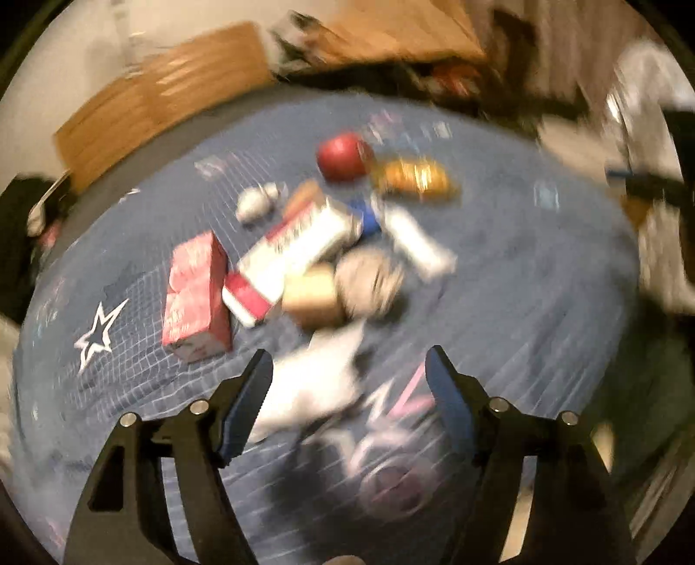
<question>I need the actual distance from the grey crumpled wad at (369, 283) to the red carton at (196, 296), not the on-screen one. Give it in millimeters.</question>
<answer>155 millimetres</answer>
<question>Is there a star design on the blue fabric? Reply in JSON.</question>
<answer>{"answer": "yes"}</answer>
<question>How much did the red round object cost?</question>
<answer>Can't tell from the photo</answer>
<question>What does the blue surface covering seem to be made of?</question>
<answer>Fabric</answer>
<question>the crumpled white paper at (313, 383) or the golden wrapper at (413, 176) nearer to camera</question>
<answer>the crumpled white paper</answer>
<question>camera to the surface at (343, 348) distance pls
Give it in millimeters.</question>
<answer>179 millimetres</answer>
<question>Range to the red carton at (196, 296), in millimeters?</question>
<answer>213 millimetres</answer>
